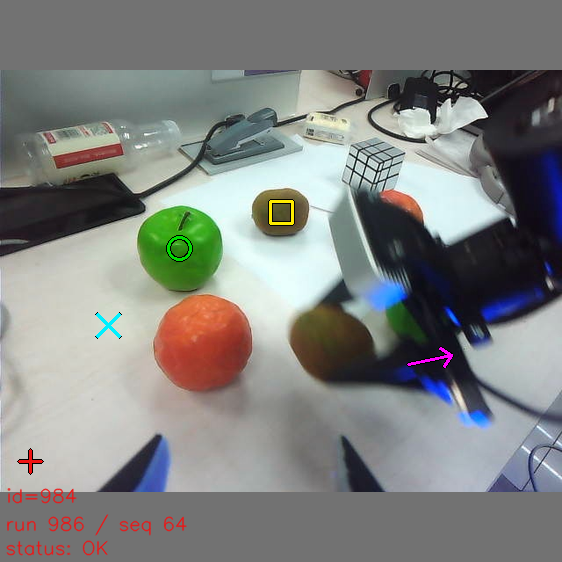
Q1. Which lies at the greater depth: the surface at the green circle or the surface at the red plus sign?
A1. The surface at the green circle is further away.

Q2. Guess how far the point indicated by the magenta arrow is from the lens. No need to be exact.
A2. About 24 cm from the camera.

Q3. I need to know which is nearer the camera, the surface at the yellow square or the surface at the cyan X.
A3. The surface at the cyan X is closest.

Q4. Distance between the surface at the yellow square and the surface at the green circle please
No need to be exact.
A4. That's roughly 14 cm.

